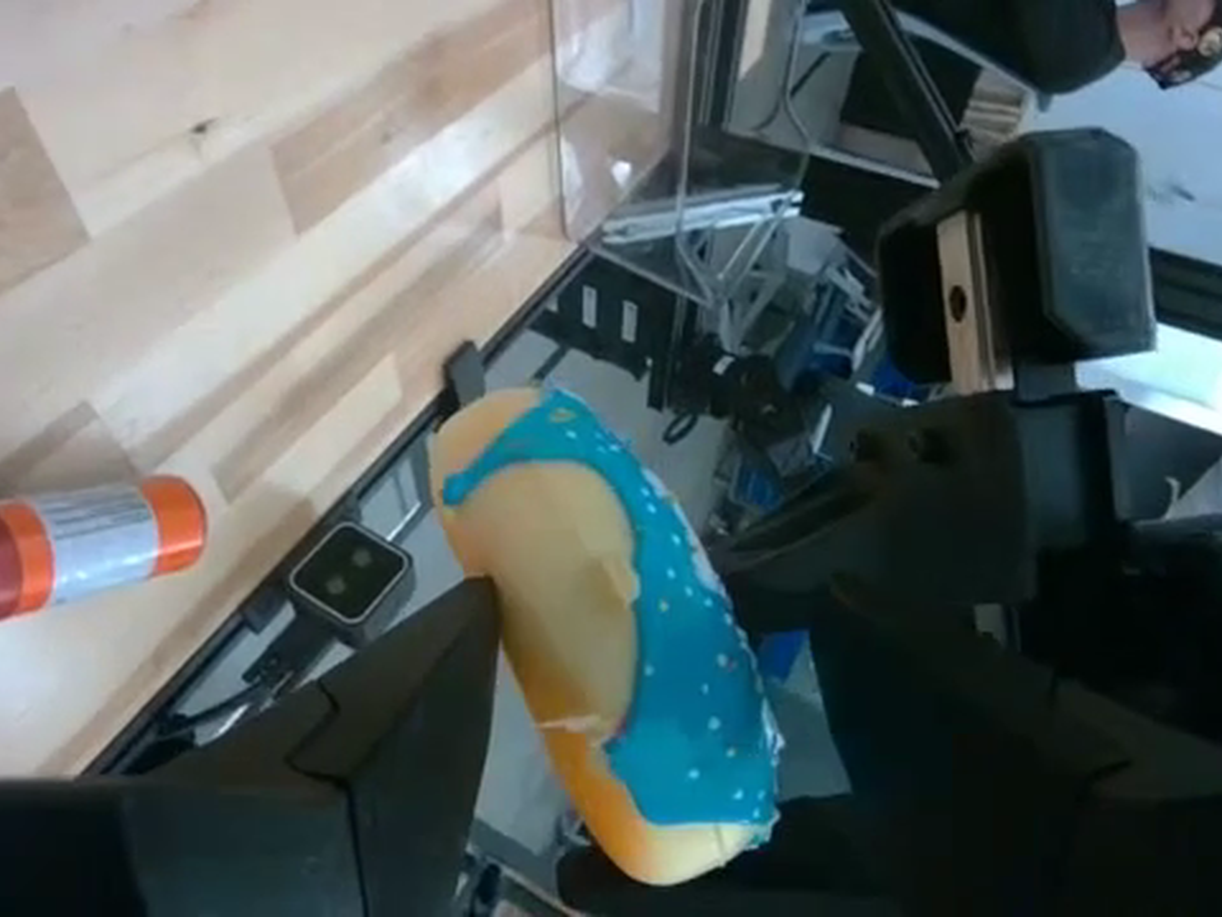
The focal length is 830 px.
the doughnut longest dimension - 74 mm
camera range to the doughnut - 105 mm
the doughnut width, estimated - 31 mm
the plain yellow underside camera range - 106 mm
